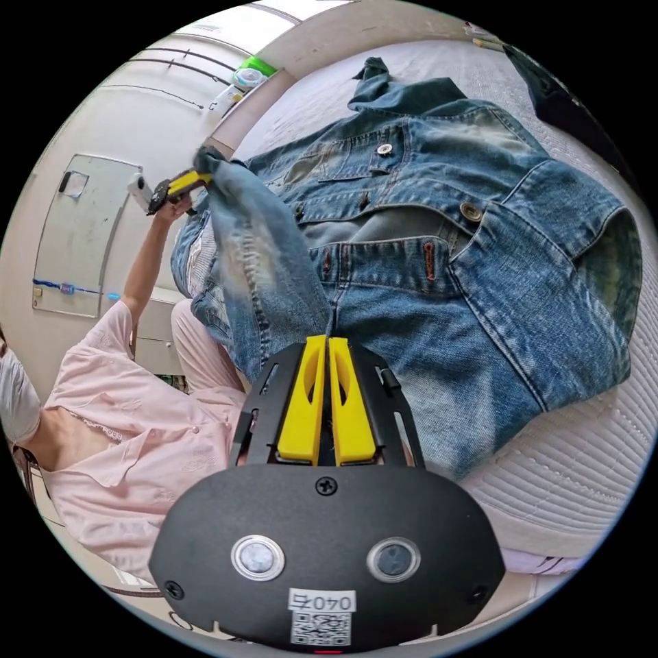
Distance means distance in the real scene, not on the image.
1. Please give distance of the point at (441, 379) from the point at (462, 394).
20 millimeters.
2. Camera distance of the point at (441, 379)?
127 millimeters.
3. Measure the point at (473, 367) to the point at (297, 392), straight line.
118 millimeters.
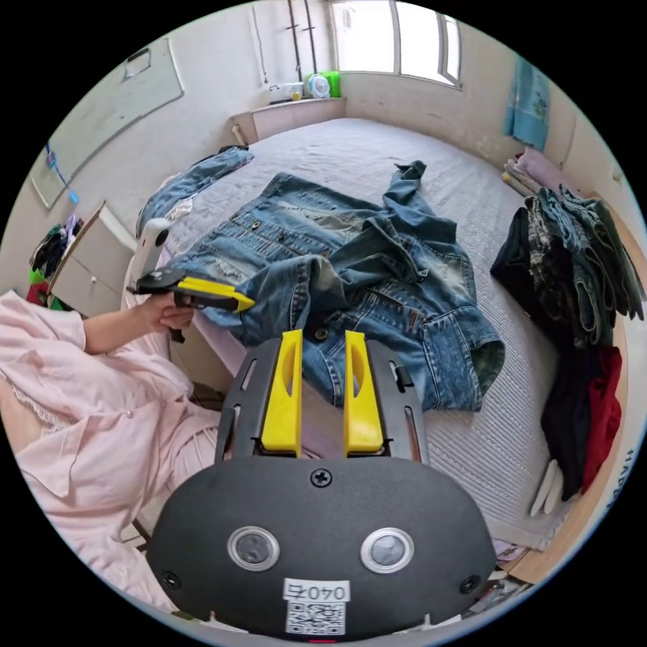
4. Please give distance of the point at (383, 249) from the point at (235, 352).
370 millimeters.
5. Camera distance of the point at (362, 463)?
47 millimeters.
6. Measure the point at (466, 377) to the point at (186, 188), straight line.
1258 millimeters.
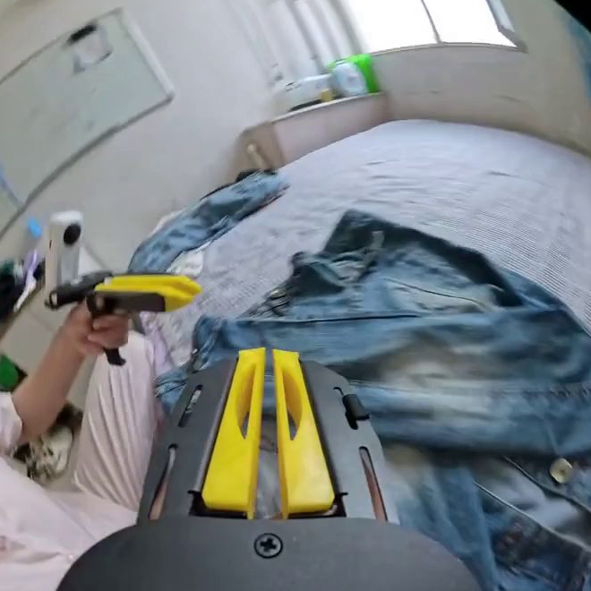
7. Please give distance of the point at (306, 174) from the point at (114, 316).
965 millimeters.
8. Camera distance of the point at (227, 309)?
439 millimeters.
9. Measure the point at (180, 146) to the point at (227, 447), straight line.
1680 millimeters.
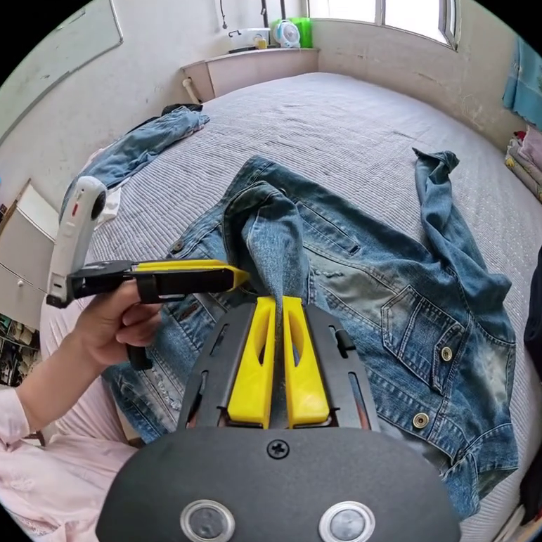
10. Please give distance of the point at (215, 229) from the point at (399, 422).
414 millimeters.
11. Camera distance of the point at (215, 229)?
345 millimeters.
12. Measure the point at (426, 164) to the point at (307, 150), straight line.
341 millimeters.
